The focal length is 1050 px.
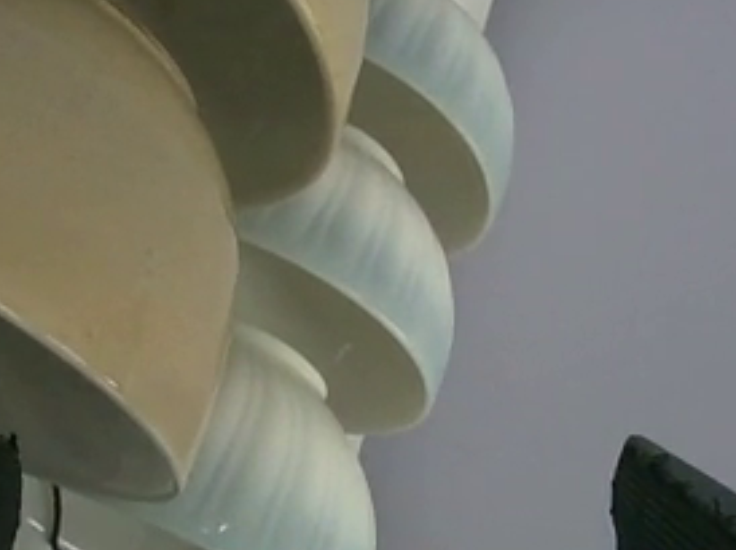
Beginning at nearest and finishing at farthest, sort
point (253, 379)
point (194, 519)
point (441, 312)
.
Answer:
point (194, 519) < point (253, 379) < point (441, 312)

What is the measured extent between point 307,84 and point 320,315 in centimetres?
9.3

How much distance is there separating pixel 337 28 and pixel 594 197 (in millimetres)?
588

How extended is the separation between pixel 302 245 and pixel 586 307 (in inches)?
19.78

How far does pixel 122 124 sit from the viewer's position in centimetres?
15.4

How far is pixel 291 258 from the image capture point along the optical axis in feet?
0.84

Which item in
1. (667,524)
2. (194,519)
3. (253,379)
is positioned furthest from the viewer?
(253,379)

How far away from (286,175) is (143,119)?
6.2 cm

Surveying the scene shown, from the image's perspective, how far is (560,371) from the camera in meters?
0.72

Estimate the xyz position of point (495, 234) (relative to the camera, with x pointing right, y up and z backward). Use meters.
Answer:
(0.092, 0.028, -0.762)

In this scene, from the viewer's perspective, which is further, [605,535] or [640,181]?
[640,181]

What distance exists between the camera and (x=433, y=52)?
0.30 meters

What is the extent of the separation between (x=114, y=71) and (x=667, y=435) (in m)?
0.60

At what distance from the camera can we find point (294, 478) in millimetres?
244

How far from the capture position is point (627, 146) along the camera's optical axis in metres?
0.76

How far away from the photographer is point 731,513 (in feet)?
0.35

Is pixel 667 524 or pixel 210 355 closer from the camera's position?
pixel 667 524

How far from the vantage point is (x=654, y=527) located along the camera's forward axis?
12.3cm

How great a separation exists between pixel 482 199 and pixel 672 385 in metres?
0.42

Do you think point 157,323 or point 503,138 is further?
point 503,138

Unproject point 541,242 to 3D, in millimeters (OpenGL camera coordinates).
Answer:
(123, 22, -752)

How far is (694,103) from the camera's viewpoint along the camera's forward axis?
0.75 metres

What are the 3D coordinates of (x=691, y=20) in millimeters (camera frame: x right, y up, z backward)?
(234, 184, -772)
